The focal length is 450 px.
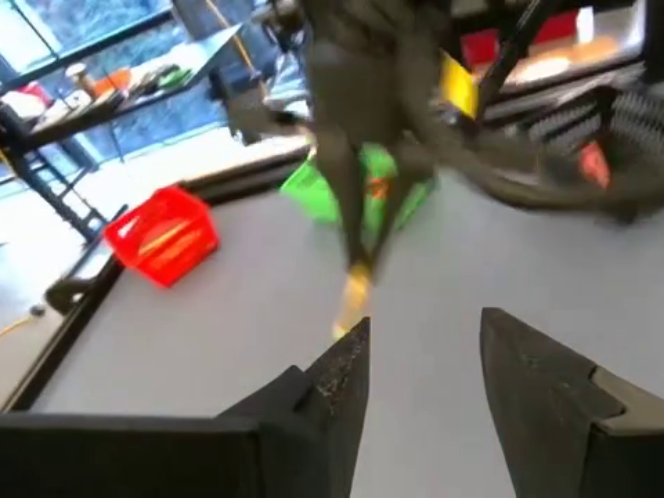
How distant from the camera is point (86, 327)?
585 mm

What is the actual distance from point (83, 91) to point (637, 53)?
2475mm

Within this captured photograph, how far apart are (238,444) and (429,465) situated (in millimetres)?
286

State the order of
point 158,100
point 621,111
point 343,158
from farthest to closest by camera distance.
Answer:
point 158,100 > point 621,111 > point 343,158

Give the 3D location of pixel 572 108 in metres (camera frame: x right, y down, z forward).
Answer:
(0.244, -0.143, 0.432)

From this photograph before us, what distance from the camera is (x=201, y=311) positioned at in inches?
20.15

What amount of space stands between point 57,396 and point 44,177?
273.3cm

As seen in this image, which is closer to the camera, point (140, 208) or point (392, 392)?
point (392, 392)

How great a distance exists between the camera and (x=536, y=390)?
70 mm

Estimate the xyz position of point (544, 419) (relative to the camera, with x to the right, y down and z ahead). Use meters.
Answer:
(0.033, 0.027, 0.067)

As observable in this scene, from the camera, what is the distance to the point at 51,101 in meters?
2.51

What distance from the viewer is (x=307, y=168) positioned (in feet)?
1.79

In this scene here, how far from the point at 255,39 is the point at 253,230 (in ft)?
8.03

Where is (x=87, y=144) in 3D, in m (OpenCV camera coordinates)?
(-1.941, -0.837, 3.777)

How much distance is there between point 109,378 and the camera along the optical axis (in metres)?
0.49

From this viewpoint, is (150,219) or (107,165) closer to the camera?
(150,219)

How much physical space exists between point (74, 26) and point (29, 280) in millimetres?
1732

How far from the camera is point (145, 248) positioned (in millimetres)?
663

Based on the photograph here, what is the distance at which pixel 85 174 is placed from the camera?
386.7 centimetres

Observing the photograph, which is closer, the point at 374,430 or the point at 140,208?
the point at 374,430

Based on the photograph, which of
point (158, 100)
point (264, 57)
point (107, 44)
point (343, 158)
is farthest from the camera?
point (107, 44)

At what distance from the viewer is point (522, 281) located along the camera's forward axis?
358 millimetres

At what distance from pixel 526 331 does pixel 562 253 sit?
315 mm
